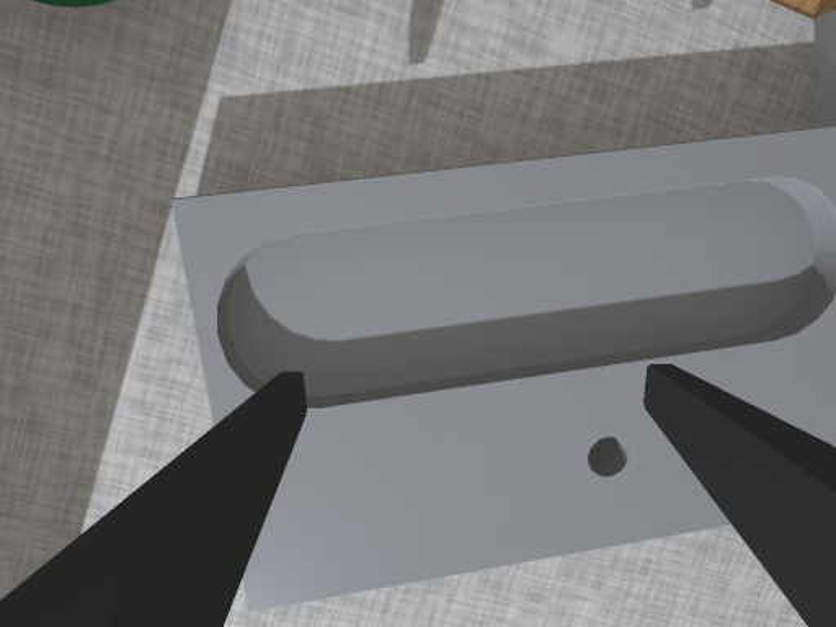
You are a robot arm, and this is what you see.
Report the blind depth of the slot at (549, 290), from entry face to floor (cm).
1.2
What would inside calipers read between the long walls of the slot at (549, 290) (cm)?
5.4
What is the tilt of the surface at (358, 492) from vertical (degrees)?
90
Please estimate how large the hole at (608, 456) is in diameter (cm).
1.4
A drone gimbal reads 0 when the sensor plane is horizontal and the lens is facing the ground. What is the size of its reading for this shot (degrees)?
10
